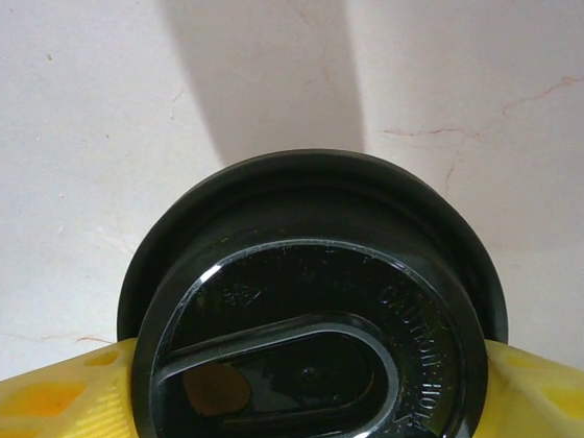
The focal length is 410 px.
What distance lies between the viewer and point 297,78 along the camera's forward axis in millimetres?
183

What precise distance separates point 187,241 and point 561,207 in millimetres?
181

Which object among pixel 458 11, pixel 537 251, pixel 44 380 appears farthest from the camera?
pixel 537 251

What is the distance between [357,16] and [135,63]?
0.332 ft

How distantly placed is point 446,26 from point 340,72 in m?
0.050

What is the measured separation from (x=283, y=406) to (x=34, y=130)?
0.596 feet

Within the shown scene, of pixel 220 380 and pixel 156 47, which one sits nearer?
pixel 220 380

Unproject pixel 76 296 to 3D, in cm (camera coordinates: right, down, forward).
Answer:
(-11.2, 4.0, 21.6)

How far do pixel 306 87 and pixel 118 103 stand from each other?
0.286 feet

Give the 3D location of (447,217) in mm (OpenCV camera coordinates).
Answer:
(33, 0, 85)

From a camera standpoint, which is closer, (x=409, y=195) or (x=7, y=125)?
(x=409, y=195)

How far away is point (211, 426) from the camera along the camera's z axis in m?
0.089

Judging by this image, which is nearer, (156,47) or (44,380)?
(44,380)

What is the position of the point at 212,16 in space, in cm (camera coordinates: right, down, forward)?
(-3.5, -8.9, 17.9)

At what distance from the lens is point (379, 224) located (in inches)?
2.99

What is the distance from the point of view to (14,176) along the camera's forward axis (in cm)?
20.3

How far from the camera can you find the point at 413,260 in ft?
0.240

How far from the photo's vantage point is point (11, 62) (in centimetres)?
19.0

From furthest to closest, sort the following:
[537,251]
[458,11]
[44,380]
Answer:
[537,251] → [458,11] → [44,380]

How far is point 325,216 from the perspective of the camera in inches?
2.95

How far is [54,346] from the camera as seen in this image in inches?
8.83

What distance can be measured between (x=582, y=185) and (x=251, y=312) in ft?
0.596

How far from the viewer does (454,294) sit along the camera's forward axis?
7.5cm
